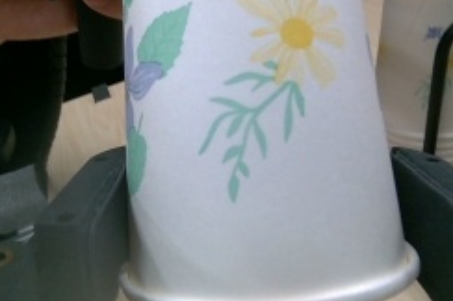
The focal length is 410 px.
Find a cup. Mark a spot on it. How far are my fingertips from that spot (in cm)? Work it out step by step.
Where the fingertips would meet: at (259, 171), depth ~ 11.2 cm
Cup: at (268, 244), depth ~ 5.7 cm
Forward = object depth - fingertip depth = 5.7 - 11.2 = -5.5 cm
Right of the fingertips ~ -0.3 cm
Down from the fingertips ~ 0.7 cm
Total distance = sqrt(forward**2 + right**2 + down**2) = sqrt((-5.5)**2 + (-0.3)**2 + 0.7**2) = 5.6 cm
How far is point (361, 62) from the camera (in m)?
0.067
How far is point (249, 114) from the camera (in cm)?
5.9
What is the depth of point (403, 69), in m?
0.215
